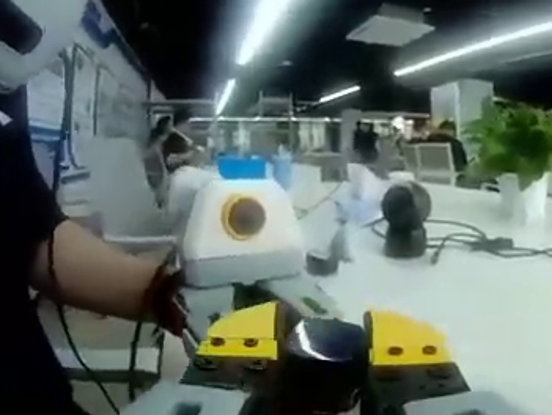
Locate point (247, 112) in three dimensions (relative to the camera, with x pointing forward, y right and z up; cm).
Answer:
(543.9, -50.0, 157.4)

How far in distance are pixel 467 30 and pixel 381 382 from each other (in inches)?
184.80

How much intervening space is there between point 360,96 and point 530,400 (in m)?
5.32

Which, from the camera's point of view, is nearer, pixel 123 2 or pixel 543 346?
pixel 543 346

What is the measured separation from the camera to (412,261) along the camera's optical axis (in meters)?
0.55

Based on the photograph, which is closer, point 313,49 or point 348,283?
point 348,283

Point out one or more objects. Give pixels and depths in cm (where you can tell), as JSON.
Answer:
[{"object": "potted plant", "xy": [522, 148], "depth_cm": 62.9}, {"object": "black cable", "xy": [510, 244]}, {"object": "dark cap", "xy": [324, 359], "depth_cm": 8.7}]

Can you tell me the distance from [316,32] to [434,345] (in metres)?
4.60

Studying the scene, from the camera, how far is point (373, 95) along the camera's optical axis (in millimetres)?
4933

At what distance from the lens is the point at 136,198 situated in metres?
1.31

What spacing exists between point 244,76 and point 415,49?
9.453 ft

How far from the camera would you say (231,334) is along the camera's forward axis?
0.297 ft

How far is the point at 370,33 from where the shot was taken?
363.3 cm

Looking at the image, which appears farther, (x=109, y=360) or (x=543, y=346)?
(x=109, y=360)

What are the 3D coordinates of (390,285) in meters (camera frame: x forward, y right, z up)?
(0.463, 0.164, -0.119)

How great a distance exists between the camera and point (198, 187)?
20.0 centimetres

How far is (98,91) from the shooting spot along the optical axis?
2979 mm

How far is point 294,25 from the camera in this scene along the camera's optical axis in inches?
151.70
